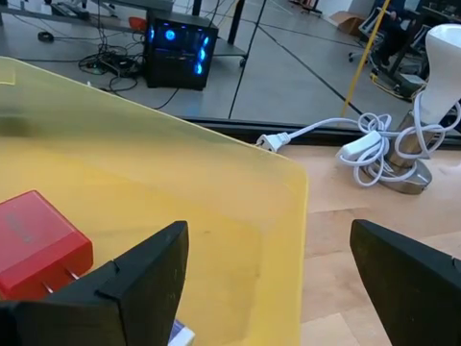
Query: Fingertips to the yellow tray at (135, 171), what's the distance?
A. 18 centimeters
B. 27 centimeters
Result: A
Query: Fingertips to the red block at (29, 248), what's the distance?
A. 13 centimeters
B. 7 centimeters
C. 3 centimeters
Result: A
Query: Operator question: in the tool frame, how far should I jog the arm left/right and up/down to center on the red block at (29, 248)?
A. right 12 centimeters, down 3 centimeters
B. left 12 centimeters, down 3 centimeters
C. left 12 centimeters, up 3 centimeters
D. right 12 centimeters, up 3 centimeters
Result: B
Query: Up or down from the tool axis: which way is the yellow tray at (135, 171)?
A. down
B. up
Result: A
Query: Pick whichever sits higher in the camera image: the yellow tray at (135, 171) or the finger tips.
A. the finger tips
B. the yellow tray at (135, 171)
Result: B
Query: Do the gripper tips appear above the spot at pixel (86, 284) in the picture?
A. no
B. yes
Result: B
